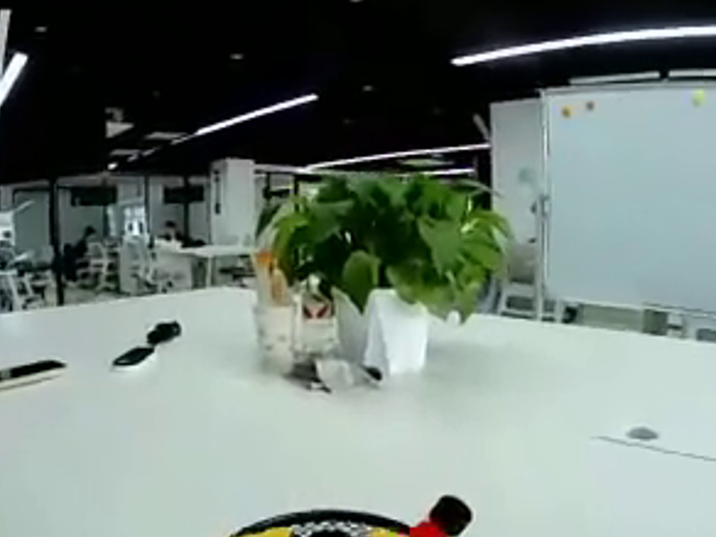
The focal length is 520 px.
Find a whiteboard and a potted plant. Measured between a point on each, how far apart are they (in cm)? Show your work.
Whiteboard: pixel (668, 175), depth ~ 105.2 cm
Potted plant: pixel (396, 248), depth ~ 67.5 cm
Gap across the image ~ 83.0 cm
Depth gap = 105.2 - 67.5 = 37.7 cm
Distance = sqrt(gap across the image**2 + depth gap**2) = sqrt(83.0**2 + 37.7**2) = 91.2 cm
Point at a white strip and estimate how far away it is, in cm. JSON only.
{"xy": [562, 45], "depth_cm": 352.3}
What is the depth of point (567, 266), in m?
1.302
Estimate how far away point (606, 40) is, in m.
3.249
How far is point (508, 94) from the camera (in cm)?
493.8
